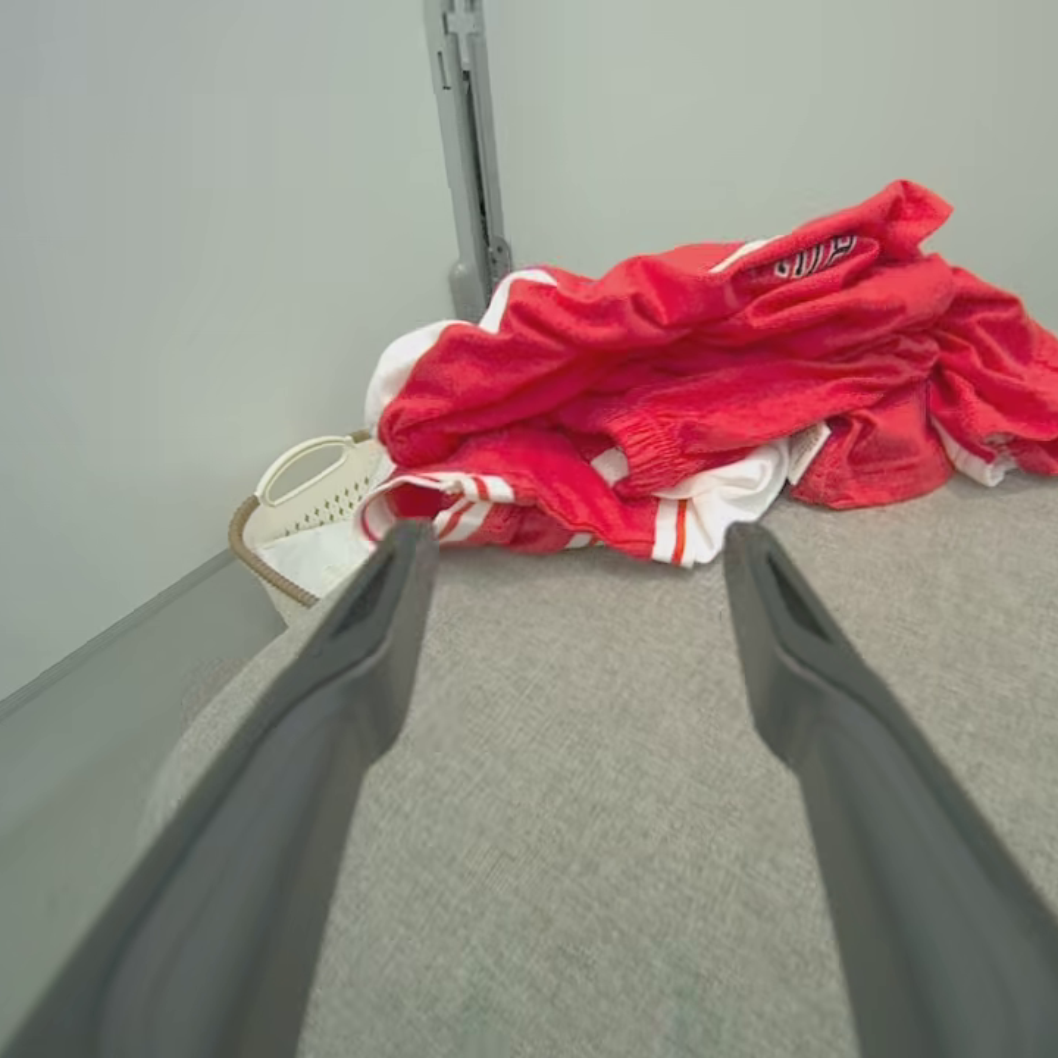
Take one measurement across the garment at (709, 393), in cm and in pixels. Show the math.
Physical span ≈ 26.3 cm
Edge pixels: (394, 469), (1028, 317)
Span in the image = √((1028 − 394)² + (469 − 317)²) = 652 px
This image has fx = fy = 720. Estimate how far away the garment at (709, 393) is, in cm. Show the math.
Distance from the camera = focal length × physical span ÷ span in the image = 720 × 26.3 ÷ 652 = 29.0 cm
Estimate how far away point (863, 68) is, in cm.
62.3
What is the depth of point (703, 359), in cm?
28.5
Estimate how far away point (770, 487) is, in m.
0.280
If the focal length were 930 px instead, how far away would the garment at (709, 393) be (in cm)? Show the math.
Distance from the camera = focal length × physical span ÷ span in the image = 930 × 26.3 ÷ 652 = 37.5 cm
